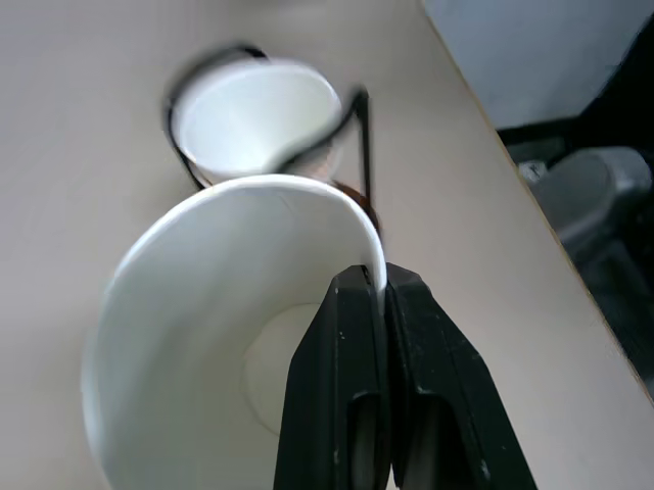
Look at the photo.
Compare the depth of the surface at (243, 353) and the surface at (355, 263). Which is farther?
(a) the surface at (243, 353) (b) the surface at (355, 263)
(a)
Find the distance between the surface at (243, 353) and the surface at (342, 300).
(a) 4.2 cm (b) 8.7 cm
(b)
How far does the surface at (355, 263) sit from the surface at (203, 320)?
(a) 2.8 cm (b) 10.4 cm (c) 5.4 cm
(c)
Estimate how far from the lens the surface at (113, 310) is.
(a) 9.3 cm (b) 4.1 cm (c) 6.2 cm (d) 14.0 cm
(a)
